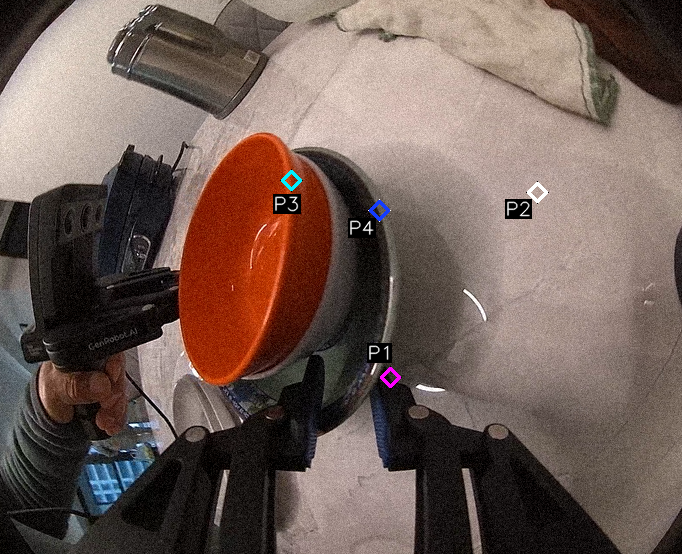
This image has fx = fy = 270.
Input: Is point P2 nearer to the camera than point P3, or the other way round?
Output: point P3
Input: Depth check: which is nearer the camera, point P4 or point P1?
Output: point P4
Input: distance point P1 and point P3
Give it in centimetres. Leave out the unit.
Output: 11.0
